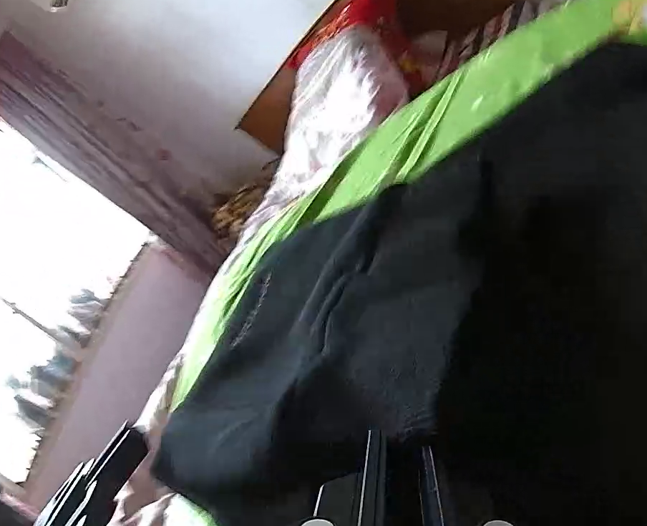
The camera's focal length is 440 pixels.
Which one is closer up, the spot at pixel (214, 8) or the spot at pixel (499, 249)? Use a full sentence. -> Weighing the spot at pixel (214, 8) against the spot at pixel (499, 249) for camera distance, the nearer is the spot at pixel (499, 249).
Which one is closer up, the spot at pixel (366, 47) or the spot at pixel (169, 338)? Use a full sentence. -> Weighing the spot at pixel (366, 47) against the spot at pixel (169, 338) for camera distance, the nearer is the spot at pixel (366, 47).
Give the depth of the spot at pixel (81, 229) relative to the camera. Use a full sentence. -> The photo places the spot at pixel (81, 229) at a depth of 2.25 m.
